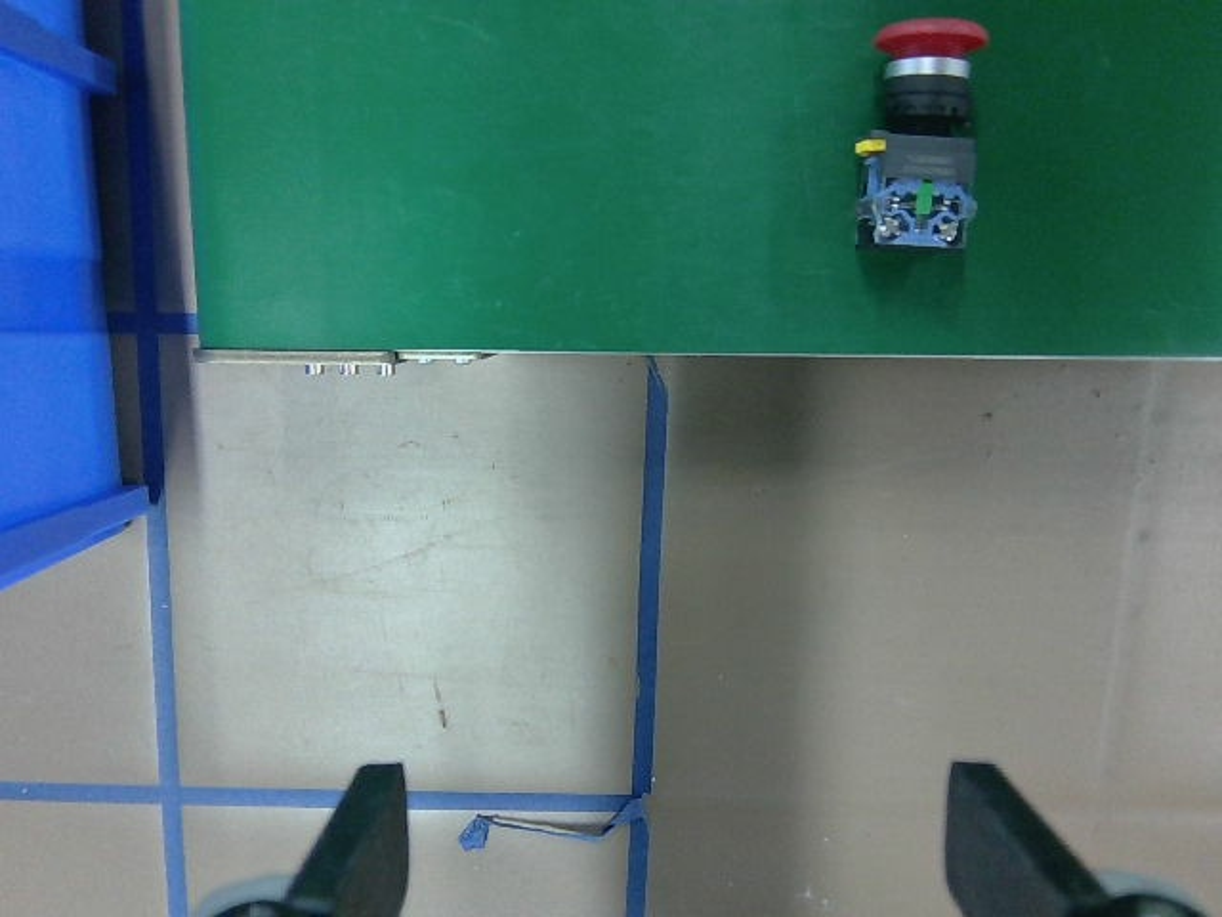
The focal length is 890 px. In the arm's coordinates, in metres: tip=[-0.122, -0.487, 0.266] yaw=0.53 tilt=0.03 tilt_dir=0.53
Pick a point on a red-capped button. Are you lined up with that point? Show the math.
Red-capped button: pixel (913, 37)
Spot straight below the gripper: (630, 516)
Error right in the image ≈ 0.103 m
Error up in the image ≈ 0.190 m
Image right, in the arm's axes = (cos(yaw), sin(yaw)) = (cos(0.53), sin(0.53)) = (0.863, 0.506)
Image up, in the arm's axes = (-sin(yaw), cos(yaw)) = (-0.506, 0.863)
Move = error right · image right + error up · image up = 0.103 · (0.863, 0.506) + 0.190 · (-0.506, 0.863) = (-0.007, 0.216) m
Goal = tip + move = (-0.122, -0.487) + (-0.007, 0.216) = (-0.129, -0.271) m
Distance to move = √((-0.007)² + 0.216²) = 0.216 m
Lined up (within 0.02 m)? 0.216 ≥ 0.02, so no
